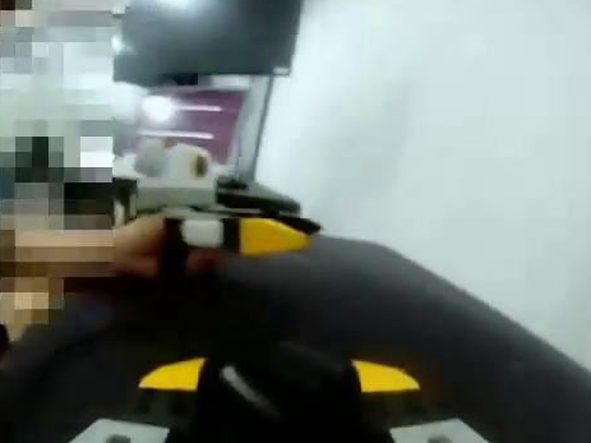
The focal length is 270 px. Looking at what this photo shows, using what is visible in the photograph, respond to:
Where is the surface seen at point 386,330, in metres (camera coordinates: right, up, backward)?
(0.110, -0.127, -0.290)

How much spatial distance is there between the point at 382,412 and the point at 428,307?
14.74 inches

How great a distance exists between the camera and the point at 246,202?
133.1cm

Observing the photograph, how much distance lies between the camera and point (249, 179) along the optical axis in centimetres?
235.7

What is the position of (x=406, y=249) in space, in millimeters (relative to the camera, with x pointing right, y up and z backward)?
(303, -73, -690)

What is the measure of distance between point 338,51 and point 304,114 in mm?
426

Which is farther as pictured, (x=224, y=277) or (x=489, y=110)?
(x=489, y=110)

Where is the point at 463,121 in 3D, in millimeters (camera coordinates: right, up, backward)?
(393, 237, -510)

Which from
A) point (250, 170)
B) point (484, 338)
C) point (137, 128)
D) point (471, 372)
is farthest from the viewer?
point (250, 170)

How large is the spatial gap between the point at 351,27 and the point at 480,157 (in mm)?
916

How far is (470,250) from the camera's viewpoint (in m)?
0.49

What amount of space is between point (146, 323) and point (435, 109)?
0.75 m

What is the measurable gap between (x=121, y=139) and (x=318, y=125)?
75.51 inches

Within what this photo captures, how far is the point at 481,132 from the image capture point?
1.522 feet

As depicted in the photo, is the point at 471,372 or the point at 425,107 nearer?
the point at 471,372

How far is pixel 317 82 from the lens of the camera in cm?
129.8

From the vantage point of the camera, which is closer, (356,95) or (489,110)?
(489,110)

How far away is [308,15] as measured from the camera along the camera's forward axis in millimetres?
1473

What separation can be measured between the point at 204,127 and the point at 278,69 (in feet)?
0.83

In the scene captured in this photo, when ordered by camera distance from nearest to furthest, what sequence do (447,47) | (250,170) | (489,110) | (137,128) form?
(489,110)
(447,47)
(137,128)
(250,170)

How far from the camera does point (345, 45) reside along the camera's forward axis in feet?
3.42

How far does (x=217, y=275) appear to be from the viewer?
1.160ft

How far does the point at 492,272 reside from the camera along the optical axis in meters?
0.43
